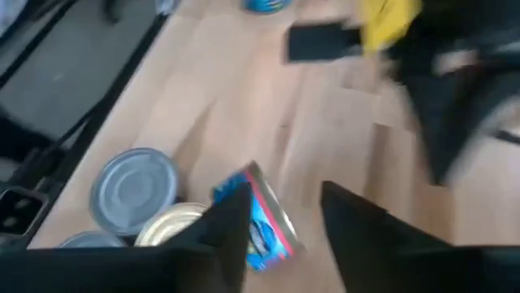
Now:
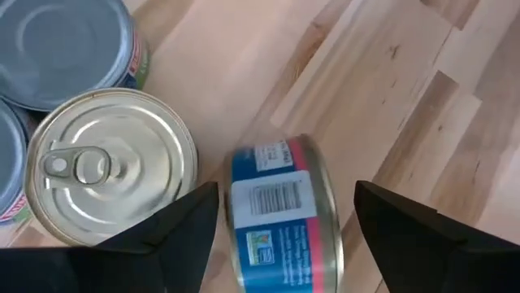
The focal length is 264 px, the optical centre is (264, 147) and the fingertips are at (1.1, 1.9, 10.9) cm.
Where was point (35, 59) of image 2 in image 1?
[126, 204]
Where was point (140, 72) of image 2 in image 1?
[183, 192]
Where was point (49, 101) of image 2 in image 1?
[135, 226]
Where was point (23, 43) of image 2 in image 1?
[119, 197]
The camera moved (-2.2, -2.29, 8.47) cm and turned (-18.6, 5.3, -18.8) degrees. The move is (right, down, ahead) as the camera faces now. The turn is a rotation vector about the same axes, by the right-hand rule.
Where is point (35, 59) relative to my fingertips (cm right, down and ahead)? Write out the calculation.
Match in image 1: (126, 204)
Lens distortion: small
With the camera's turn undone = (126, 204) rotated by (18.6, -5.3, 18.8) degrees = (94, 65)
Shift in x = 94 - 35 = 59 px
Pixels from centre = 94 - 264 = -170 px
Depth = (focal length * move right - pixels from centre * move ahead) / shift = (264 * (-2.2) - (-170) * 8.47) / 59 = (-580.8 - (-1439.9)) / 59 = 859.1 / 59 = 14.6 cm
Right of the camera ≈ -12.9 cm
Down from the camera ≈ -5.0 cm
Offset = (right, down, depth) - fingertips = (-12.9, -5.0, 14.6) - (1.1, 1.9, 10.9) = (-14.0, -6.9, 3.7) cm
Between the fingers? no
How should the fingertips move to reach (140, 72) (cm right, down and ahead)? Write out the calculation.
Match in image 1: (183, 192)
Lens distortion: small
With the camera's turn undone = (183, 192) rotated by (18.6, -5.3, 18.8) degrees = (158, 73)
Shift in x = 158 - 140 = 18 px
Pixels from centre = 158 - 264 = -106 px
Depth = (focal length * move right - pixels from centre * move ahead) / shift = (264 * (-2.2) - (-106) * 8.47) / 18 = (-580.8 - (-897.82)) / 18 = 317.02 / 18 = 17.6 cm
Right of the camera = (x - centre x) * depth / focal length = (140 - 264) * 17.6 / 264 = -8.3 cm
Down from the camera = (y - centre y) * depth / focal length = (72 - 147) * 17.6 / 264 = -5.0 cm
Offset = (right, down, depth) - fingertips = (-8.3, -5.0, 17.6) - (1.1, 1.9, 10.9) = (-9.4, -6.9, 6.7) cm
Between the fingers? no
